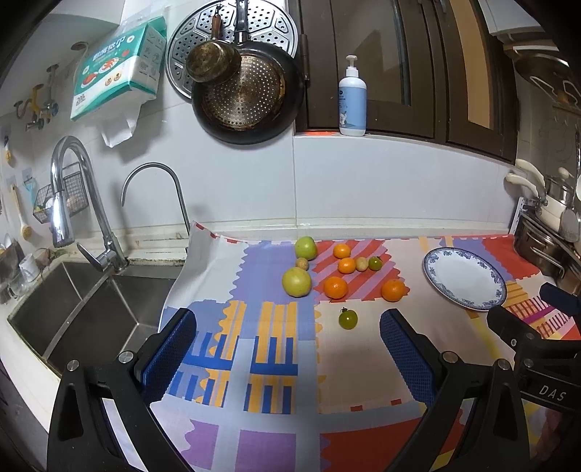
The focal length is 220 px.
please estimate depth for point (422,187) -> 17.3 inches
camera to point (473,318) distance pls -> 10.7 inches
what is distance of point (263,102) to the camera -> 13.3 inches
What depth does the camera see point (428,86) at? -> 14.2 inches
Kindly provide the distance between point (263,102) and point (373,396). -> 18.8 inches
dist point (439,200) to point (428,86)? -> 11.7 inches
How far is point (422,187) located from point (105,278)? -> 33.3 inches
